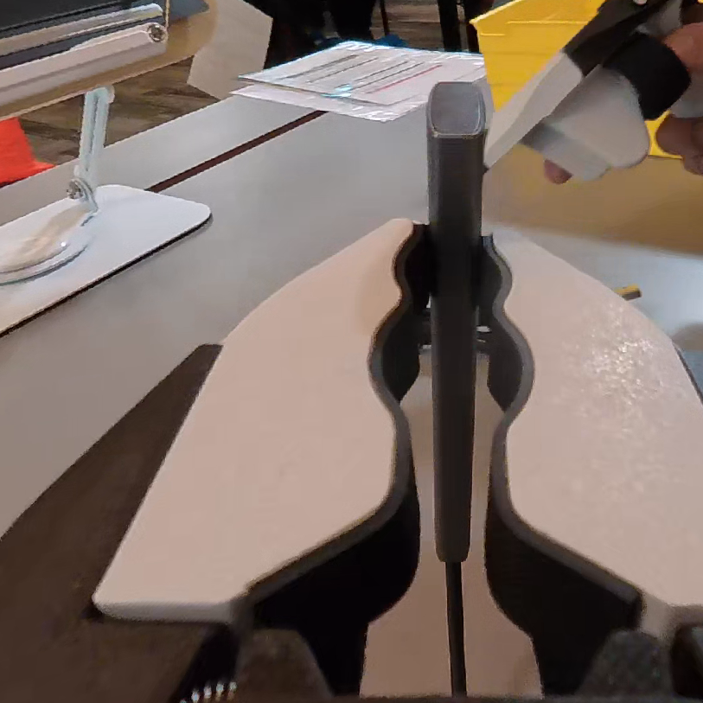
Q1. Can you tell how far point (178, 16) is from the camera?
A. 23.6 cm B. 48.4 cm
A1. B

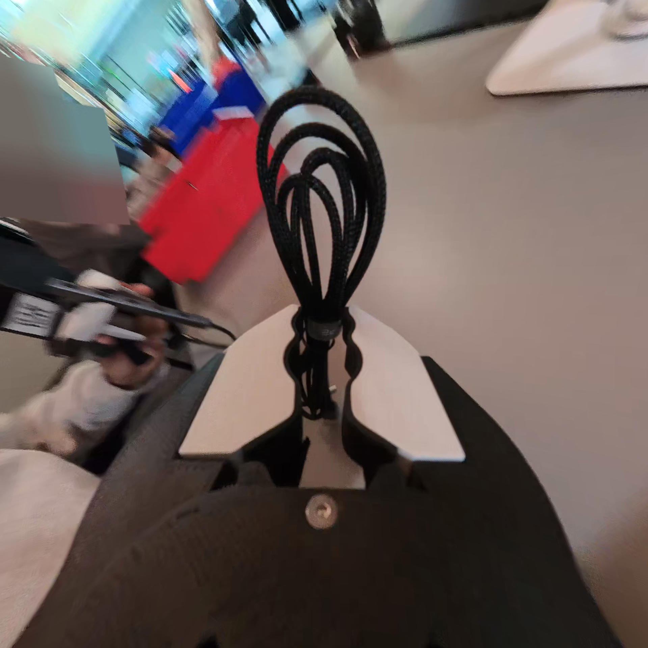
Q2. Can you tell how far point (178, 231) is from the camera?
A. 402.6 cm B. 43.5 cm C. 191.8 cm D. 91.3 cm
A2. B

